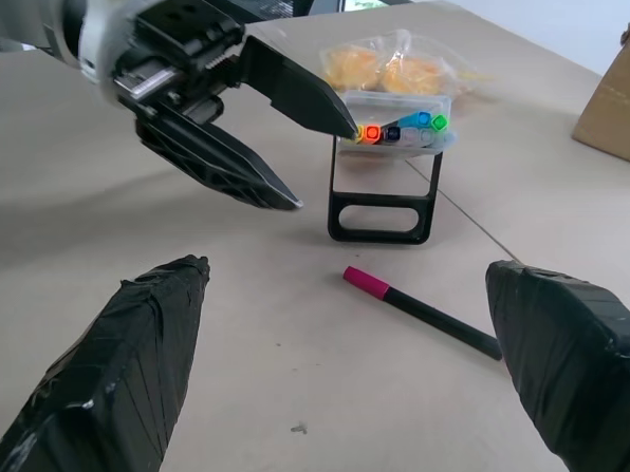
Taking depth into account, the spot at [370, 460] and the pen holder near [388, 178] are 241 mm apart.
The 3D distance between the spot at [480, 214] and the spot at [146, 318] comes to 331 mm.
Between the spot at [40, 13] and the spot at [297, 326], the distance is 217 mm.
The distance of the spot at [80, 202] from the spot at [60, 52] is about 143 mm.
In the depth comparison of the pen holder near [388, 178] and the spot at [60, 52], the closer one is the spot at [60, 52].
